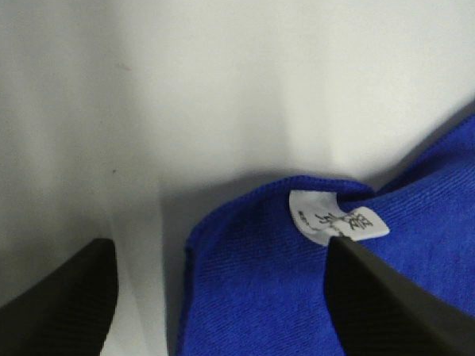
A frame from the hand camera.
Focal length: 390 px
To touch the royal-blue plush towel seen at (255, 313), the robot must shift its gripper 14 mm to the right, 36 mm down and 20 mm forward.
